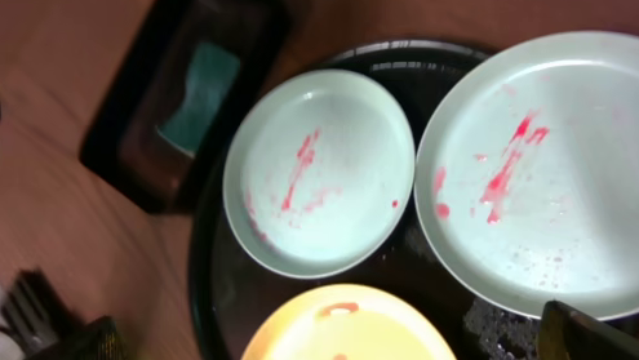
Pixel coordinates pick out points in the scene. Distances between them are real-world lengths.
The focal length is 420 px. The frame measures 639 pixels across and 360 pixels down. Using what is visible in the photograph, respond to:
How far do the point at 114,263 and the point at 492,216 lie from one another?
0.410 m

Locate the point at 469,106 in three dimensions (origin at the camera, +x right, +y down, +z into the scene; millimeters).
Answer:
(111, -54, 311)

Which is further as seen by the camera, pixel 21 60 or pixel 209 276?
pixel 21 60

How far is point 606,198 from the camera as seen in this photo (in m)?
0.260

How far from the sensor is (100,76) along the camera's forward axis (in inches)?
22.94

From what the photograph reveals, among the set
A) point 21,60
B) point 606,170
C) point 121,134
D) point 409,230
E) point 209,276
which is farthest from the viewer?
point 21,60

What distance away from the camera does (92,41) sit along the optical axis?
24.22 inches

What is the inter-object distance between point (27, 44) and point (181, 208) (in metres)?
0.512

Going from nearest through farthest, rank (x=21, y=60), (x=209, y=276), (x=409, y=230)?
(x=409, y=230), (x=209, y=276), (x=21, y=60)

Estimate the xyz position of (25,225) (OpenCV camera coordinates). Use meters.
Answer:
(-0.412, 0.063, 0.579)

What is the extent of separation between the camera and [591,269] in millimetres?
256

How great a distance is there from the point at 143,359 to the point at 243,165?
226 millimetres

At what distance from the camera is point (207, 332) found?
388 mm

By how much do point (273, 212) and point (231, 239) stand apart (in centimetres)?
5.4

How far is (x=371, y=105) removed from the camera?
0.367 meters

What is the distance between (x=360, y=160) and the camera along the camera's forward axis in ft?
1.194

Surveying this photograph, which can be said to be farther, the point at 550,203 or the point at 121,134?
the point at 121,134

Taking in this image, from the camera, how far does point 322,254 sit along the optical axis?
35.8cm

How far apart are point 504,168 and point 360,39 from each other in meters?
0.188

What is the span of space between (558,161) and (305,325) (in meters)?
0.226

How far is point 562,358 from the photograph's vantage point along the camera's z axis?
0.280ft

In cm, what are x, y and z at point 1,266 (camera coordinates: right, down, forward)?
(-44.9, 12.2, 58.3)

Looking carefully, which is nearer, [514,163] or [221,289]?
[514,163]
